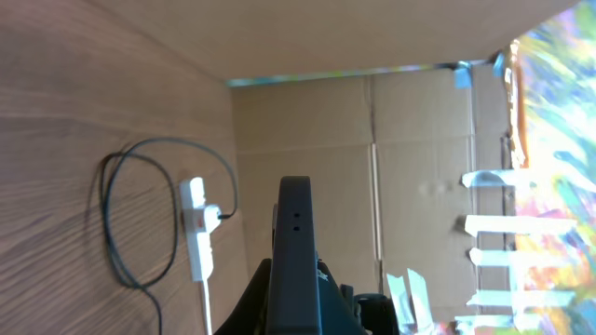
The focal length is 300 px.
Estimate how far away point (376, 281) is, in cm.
98.4
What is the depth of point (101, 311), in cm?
36.1
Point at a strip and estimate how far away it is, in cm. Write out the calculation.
Pixel: (516, 224)
Edges: (465, 226), (575, 226)
Apparent size = 575 − 465 = 110 px
Actual size ≈ 32.6 cm
Depth = focal length × actual size / apparent size = 300 × 32.6 / 110 = 88.9 cm
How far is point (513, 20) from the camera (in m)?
0.591
